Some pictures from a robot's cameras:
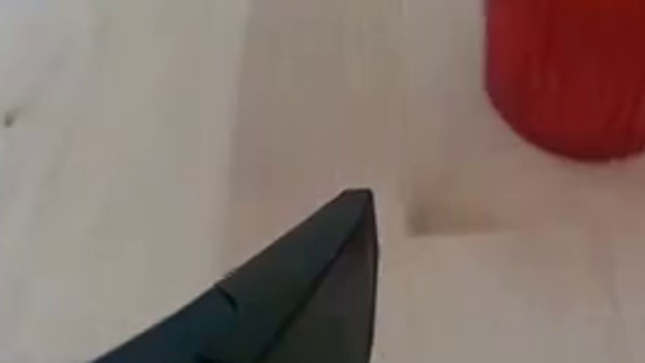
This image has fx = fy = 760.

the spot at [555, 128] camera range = 7 inches.
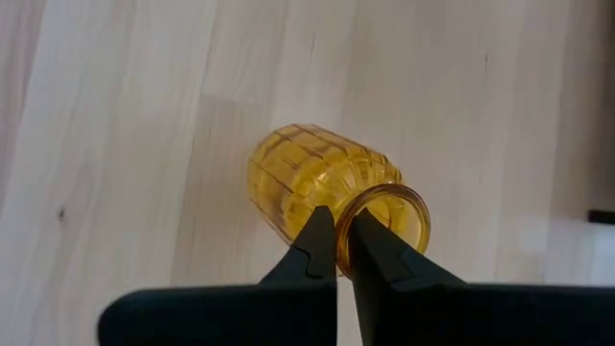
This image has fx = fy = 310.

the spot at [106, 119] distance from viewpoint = 7 inches.
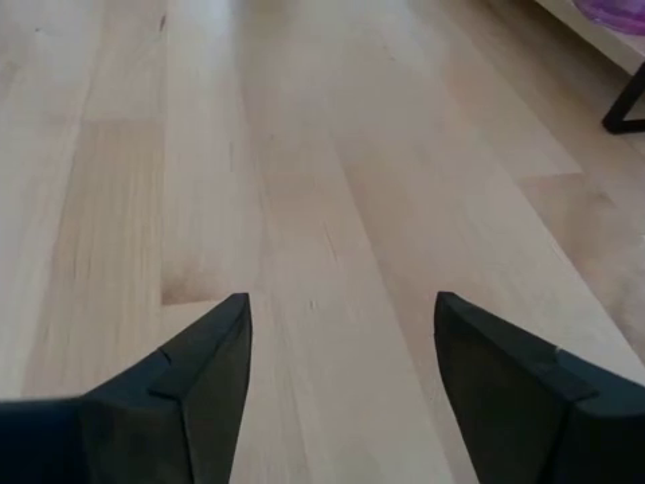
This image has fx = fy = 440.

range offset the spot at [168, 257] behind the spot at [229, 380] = 4 inches.
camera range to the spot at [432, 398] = 6 inches.
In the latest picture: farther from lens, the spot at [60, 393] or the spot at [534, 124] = The spot at [534, 124].
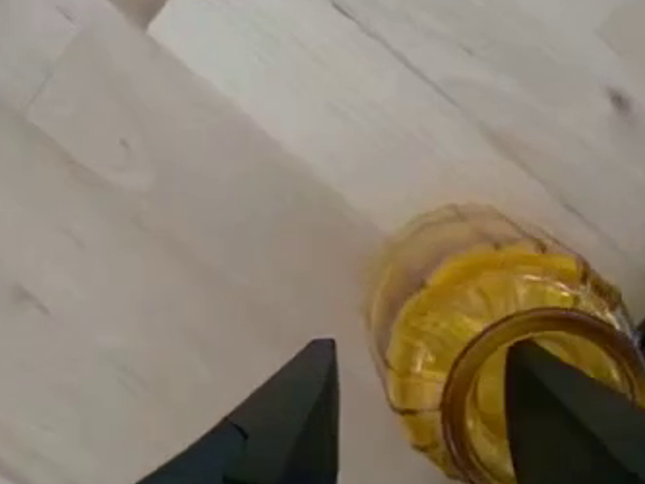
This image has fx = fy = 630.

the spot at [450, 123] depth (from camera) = 8 inches.
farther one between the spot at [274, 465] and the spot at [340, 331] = The spot at [340, 331].
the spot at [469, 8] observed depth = 8 inches.
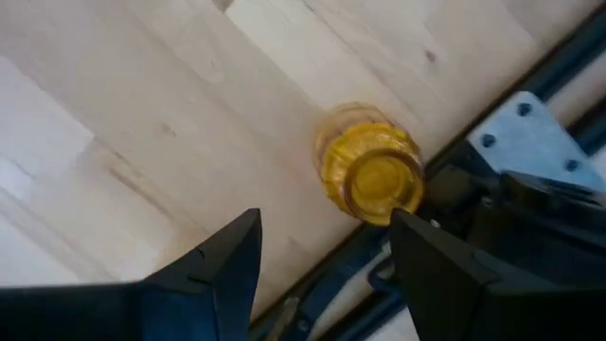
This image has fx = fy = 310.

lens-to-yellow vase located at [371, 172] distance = 6 inches.
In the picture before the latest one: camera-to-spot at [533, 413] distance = 4 inches.
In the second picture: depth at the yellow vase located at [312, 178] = 5 inches.
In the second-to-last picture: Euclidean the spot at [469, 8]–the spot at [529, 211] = 3 inches.
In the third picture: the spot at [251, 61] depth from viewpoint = 12 inches.
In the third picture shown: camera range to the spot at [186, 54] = 12 inches.
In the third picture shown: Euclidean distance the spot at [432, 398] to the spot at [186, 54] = 11 inches.
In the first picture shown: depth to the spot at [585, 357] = 6 inches.
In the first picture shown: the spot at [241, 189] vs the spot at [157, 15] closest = The spot at [241, 189].
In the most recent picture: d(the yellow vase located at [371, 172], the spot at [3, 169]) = 12 inches.
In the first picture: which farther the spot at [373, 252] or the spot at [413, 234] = The spot at [413, 234].
